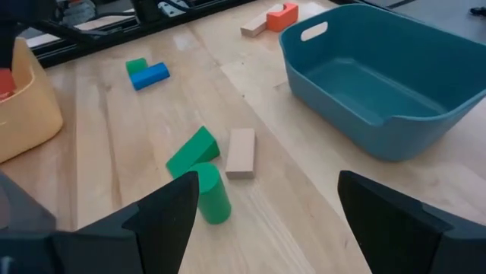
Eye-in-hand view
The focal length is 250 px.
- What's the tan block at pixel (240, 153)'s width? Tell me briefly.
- The tan block at pixel (240, 153): about 2.9 centimetres.
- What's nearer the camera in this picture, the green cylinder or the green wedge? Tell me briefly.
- Going with the green cylinder.
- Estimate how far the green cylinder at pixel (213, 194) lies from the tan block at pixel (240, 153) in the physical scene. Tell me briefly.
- I'd say 7.9 centimetres.
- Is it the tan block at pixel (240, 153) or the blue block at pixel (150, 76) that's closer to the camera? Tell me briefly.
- The closer one is the tan block.
